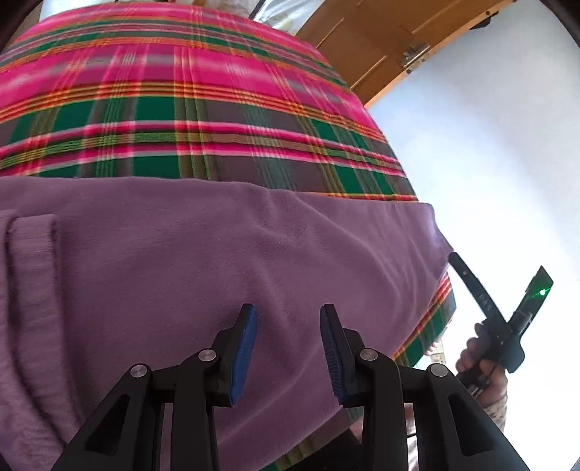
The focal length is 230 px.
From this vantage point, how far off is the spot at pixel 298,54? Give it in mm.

394

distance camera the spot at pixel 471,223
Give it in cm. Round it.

84

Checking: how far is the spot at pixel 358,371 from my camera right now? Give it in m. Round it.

0.07

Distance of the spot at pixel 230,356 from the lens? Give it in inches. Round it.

3

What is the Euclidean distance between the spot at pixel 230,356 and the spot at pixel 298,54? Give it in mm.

540

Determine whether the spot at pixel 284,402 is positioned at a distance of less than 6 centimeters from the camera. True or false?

false

